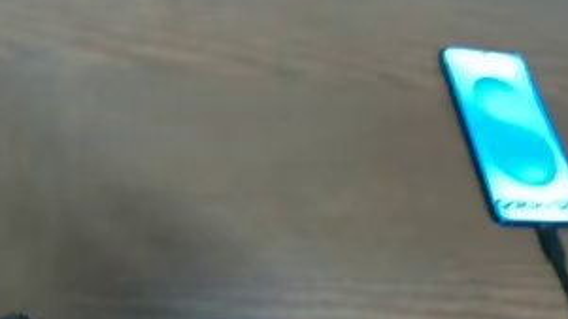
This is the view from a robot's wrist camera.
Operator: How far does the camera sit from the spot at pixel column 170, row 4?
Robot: 43.4cm
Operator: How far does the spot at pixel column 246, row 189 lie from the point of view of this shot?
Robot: 35.8cm
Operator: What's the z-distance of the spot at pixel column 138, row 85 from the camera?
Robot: 38.4cm
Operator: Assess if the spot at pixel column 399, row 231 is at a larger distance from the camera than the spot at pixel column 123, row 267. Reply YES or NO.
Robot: YES
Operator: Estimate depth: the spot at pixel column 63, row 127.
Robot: 35.2cm
